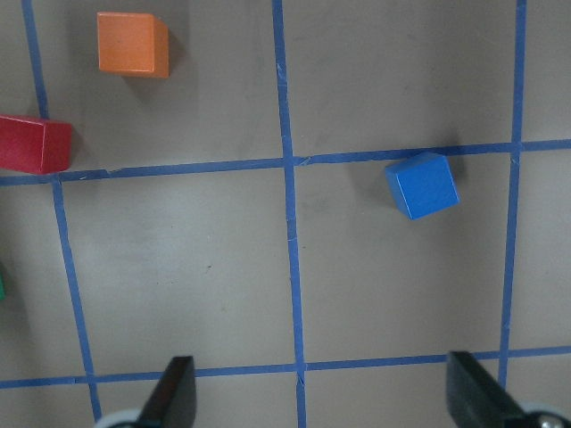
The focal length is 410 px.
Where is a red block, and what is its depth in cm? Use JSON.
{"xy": [34, 144], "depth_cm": 37.6}
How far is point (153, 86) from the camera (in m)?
0.41
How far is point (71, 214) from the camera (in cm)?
43.9
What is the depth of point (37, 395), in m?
0.48
